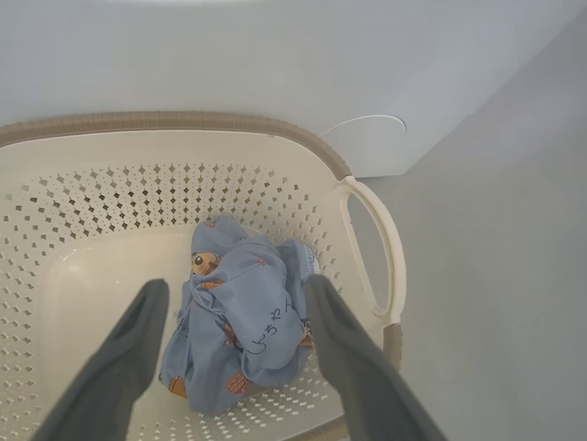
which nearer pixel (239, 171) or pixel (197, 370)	pixel (197, 370)
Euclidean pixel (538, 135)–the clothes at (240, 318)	61.7 centimeters
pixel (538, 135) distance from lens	62.4 centimeters
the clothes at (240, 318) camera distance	25.1 centimeters
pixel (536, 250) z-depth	50.2 centimeters
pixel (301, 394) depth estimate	26.8 centimeters
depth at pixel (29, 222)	27.3 centimeters
